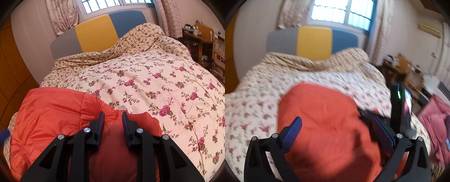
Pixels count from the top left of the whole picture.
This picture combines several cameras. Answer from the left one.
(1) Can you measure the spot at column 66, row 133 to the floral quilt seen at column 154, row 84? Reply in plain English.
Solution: 0.215m
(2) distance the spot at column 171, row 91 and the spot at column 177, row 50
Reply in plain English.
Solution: My estimate is 0.518m.
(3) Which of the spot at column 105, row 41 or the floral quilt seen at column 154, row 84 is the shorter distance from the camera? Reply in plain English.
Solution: It's the floral quilt seen at column 154, row 84.
